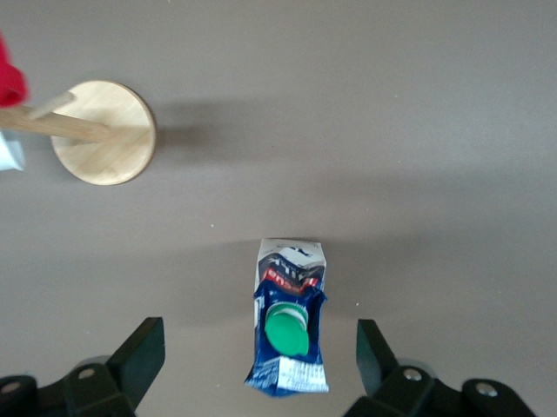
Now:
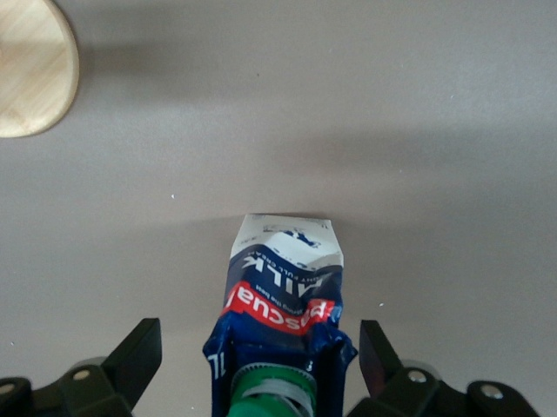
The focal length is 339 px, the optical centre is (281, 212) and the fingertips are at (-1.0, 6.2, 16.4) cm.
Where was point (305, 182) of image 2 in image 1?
[304, 216]
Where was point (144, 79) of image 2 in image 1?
[197, 149]
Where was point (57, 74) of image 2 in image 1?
[142, 145]
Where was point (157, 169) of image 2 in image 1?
[203, 207]
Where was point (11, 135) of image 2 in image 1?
[108, 184]
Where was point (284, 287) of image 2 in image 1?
[290, 274]
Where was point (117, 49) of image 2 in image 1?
[181, 130]
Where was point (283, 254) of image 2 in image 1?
[289, 258]
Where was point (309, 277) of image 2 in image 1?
[305, 271]
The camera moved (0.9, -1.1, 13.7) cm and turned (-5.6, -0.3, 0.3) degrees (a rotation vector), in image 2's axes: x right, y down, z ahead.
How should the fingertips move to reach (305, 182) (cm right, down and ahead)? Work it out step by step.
In image 1: (304, 216)
Lens distortion: small
Without the rotation = (304, 216) rotated by (5.6, 0.3, -0.3) degrees = (306, 183)
Disparity in x = 306 − 305 = 1 px, too small to triangulate
Estimated depth ≈ 29.1 cm
Right of the camera = (x − centre x) × depth / focal length = (305 − 281) × 29.1 / 339 = 2.1 cm
Down from the camera = (y − centre y) × depth / focal length = (182 − 212) × 29.1 / 339 = -2.6 cm
From the fingertips = (right, down, depth) − fingertips = (2.1, -2.6, 29.1) − (-1.0, 6.2, 16.4) = (3.1, -8.8, 12.7) cm
Between the fingers? no
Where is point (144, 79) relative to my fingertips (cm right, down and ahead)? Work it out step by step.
In image 1: (197, 149)
Lens distortion: small
Without the rotation = (197, 149) rotated by (5.6, 0.3, -0.3) degrees = (197, 115)
Disparity in x = 197 − 144 = 53 px
Pixels from centre = 197 − 281 = -84 px
Depth = (focal length × move right − pixels from centre × move ahead) / disparity = (339 × 0.9 − (-84) × 13.7) / 53 = (305.1 − (-1150.8)) / 53 = 1455.9 / 53 = 27.5 cm
Right of the camera ≈ -11.3 cm
Down from the camera ≈ -10.9 cm
From the fingertips = (right, down, depth) − fingertips = (-11.3, -10.9, 27.5) − (-1.0, 6.2, 16.4) = (-10.3, -17.1, 11.1) cm
Between the fingers? no
